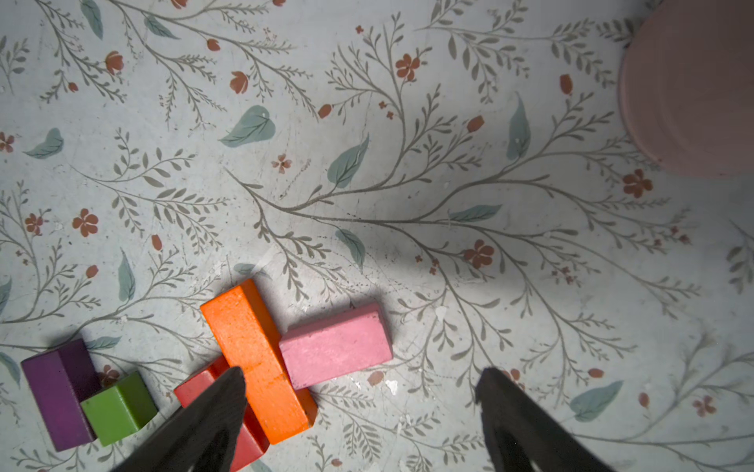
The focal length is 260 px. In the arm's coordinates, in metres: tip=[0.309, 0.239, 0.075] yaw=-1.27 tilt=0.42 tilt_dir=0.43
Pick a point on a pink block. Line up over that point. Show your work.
Pink block: at (339, 345)
Spot straight below the gripper: (373, 326)
Offset right in the image ≈ -0.019 m
Offset up in the image ≈ -0.011 m
Image right, in the arm's axes = (cos(yaw), sin(yaw)) = (cos(-1.27), sin(-1.27)) = (0.296, -0.955)
Image up, in the arm's axes = (-sin(yaw), cos(yaw)) = (0.955, 0.296)
Move = offset right × image right + offset up × image up = -0.019 × (0.296, -0.955) + (-0.011) × (0.955, 0.296) = (-0.016, 0.015) m
New position = tip + move = (0.309, 0.239) + (-0.016, 0.015) = (0.293, 0.254) m
Length of the move = √((-0.016)² + 0.015²) = 0.022 m
Lined up to begin with (within 0.02 m)? 0.022 ≥ 0.02, so no
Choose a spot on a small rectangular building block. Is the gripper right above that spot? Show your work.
Small rectangular building block: at (239, 320)
Spot straight below the gripper: (373, 326)
Offset right in the image ≈ -0.076 m
Offset up in the image ≈ 0.001 m
Image right, in the arm's axes = (cos(yaw), sin(yaw)) = (cos(-1.27), sin(-1.27)) = (0.296, -0.955)
Image up, in the arm's axes = (-sin(yaw), cos(yaw)) = (0.955, 0.296)
Move = offset right × image right + offset up × image up = -0.076 × (0.296, -0.955) + 0.001 × (0.955, 0.296) = (-0.022, 0.073) m
New position = tip + move = (0.309, 0.239) + (-0.022, 0.073) = (0.287, 0.312) m
Length of the move = √((-0.022)² + 0.073²) = 0.076 m
Lined up (within 0.02 m)? 0.076 ≥ 0.02, so no
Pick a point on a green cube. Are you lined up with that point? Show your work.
Green cube: at (119, 410)
Spot straight below the gripper: (373, 326)
Offset right in the image ≈ -0.156 m
Offset up in the image ≈ -0.055 m
Image right, in the arm's axes = (cos(yaw), sin(yaw)) = (cos(-1.27), sin(-1.27)) = (0.296, -0.955)
Image up, in the arm's axes = (-sin(yaw), cos(yaw)) = (0.955, 0.296)
Move = offset right × image right + offset up × image up = -0.156 × (0.296, -0.955) + (-0.055) × (0.955, 0.296) = (-0.099, 0.133) m
New position = tip + move = (0.309, 0.239) + (-0.099, 0.133) = (0.210, 0.372) m
Length of the move = √((-0.099)² + 0.133²) = 0.166 m
Lined up (within 0.02 m)? 0.166 ≥ 0.02, so no
